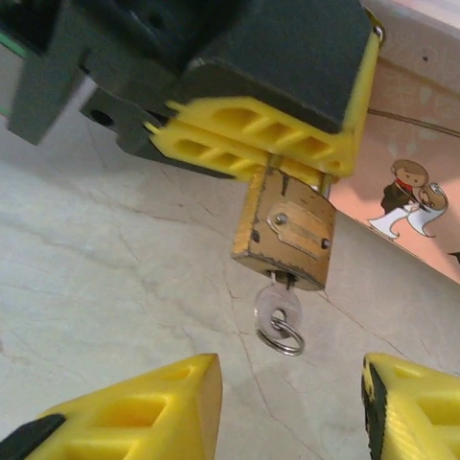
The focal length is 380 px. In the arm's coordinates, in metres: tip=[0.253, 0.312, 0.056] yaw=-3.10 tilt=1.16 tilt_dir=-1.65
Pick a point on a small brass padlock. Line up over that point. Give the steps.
Small brass padlock: pixel (284, 230)
Where the gripper would land: (259, 414)
Offset right in the picture: about -0.009 m (as if seen from straight overhead; perspective puts the point's pixel right of the landing spot)
Offset up in the picture: about 0.021 m
Picture right, in the arm's axes = (cos(yaw), sin(yaw)) = (cos(-3.10), sin(-3.10)) = (-0.999, -0.042)
Picture up, in the arm's axes = (-sin(yaw), cos(yaw)) = (0.042, -0.999)
Move = offset right * picture right + offset up * picture up = -0.009 * (-0.999, -0.042) + 0.021 * (0.042, -0.999) = (0.010, -0.021) m
Target = tip + move = (0.253, 0.312) + (0.010, -0.021) = (0.263, 0.291) m
Distance to move = sqrt(0.010^2 + (-0.021)^2) = 0.023 m
Lined up already (within 0.02 m)? 0.023 >= 0.02, so no
